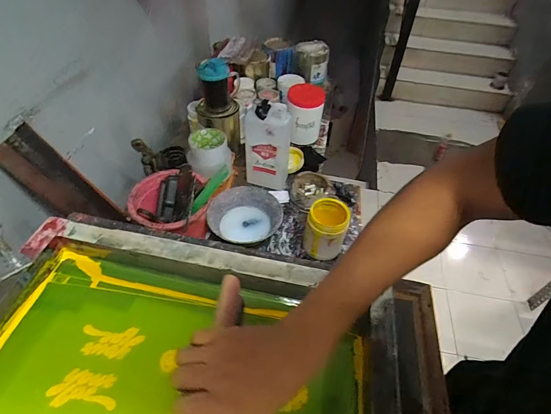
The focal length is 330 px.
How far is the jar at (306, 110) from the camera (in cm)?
95.7
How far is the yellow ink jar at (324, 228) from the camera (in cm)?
69.1
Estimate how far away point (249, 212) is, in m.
0.708
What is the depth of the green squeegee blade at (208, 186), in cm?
58.3
